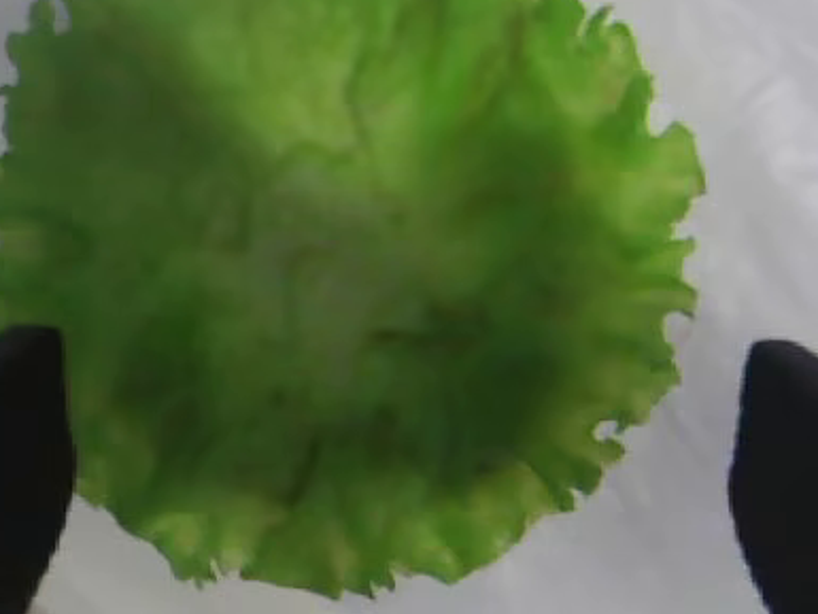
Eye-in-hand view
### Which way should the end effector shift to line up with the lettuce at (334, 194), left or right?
Left

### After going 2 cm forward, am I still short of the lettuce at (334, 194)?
Yes

